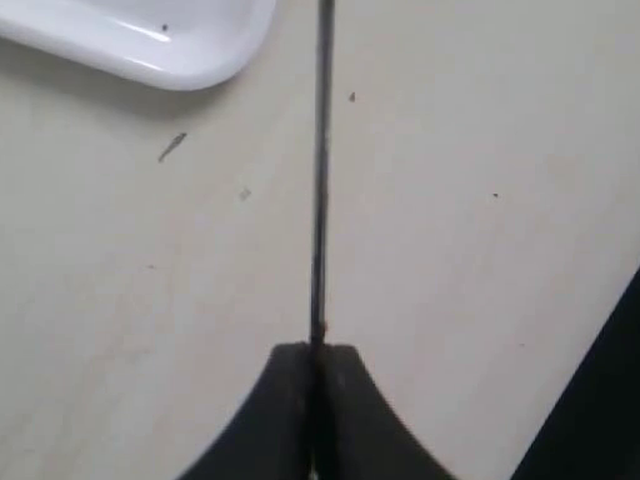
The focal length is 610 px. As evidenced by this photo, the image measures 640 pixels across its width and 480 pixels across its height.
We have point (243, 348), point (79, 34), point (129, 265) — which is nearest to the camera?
point (79, 34)

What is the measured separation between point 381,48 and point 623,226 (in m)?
0.142

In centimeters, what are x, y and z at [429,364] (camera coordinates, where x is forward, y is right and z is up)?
(27.5, 4.8, -5.5)

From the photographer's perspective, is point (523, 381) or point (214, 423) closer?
point (214, 423)

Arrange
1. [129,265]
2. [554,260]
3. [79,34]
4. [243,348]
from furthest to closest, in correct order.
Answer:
[554,260], [243,348], [129,265], [79,34]

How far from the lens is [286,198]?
0.234 meters

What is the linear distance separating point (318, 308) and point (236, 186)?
60mm

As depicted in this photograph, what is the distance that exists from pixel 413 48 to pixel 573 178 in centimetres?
9.4

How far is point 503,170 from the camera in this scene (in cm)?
25.6

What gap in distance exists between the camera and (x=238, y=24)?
20.7 cm

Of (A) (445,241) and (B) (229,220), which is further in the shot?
(A) (445,241)

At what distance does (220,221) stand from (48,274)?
6.3 centimetres

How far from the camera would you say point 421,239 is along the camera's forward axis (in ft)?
0.837

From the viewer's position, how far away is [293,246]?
24.0 centimetres

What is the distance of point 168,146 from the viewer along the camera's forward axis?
216mm

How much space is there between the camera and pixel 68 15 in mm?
191

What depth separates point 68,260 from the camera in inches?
8.59

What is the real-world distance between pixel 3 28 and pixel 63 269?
8.2cm

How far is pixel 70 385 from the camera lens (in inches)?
9.13

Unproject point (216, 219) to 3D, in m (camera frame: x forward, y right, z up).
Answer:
(0.229, -0.038, 0.008)

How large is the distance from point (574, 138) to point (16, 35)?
21.4cm

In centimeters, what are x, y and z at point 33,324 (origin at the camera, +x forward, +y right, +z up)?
(22.1, -10.3, -3.0)

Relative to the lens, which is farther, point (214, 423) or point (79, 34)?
point (214, 423)
